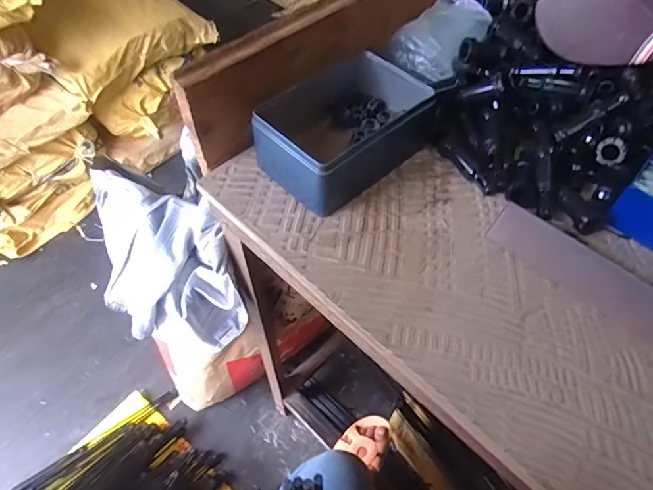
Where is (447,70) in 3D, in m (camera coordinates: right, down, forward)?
(0.129, -0.185, 0.485)

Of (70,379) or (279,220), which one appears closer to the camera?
(279,220)

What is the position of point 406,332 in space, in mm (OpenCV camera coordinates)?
(60, 66, 341)

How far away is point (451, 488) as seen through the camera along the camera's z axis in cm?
97.6

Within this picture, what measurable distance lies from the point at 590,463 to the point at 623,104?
0.31 m

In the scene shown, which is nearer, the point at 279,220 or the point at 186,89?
the point at 186,89

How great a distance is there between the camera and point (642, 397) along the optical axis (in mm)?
320

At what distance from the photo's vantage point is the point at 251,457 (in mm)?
1008

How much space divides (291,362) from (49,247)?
0.80 m

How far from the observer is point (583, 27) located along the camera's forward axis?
43.6 centimetres

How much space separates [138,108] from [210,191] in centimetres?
102.6

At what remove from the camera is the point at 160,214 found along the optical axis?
1.909 ft

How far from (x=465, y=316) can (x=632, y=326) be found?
0.13 metres

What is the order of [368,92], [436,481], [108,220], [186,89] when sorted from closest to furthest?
[186,89] < [368,92] < [108,220] < [436,481]

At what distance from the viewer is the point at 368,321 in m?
0.34

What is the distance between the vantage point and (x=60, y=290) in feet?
4.01

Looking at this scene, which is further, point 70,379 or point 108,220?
point 70,379

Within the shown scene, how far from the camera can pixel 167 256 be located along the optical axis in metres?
0.57

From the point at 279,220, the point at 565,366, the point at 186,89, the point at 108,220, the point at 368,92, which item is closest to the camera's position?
the point at 565,366

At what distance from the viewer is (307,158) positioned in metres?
0.36

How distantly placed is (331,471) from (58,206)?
117.8cm

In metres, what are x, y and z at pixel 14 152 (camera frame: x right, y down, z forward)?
(-0.757, -0.225, 1.111)

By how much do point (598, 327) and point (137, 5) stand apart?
135.5 cm
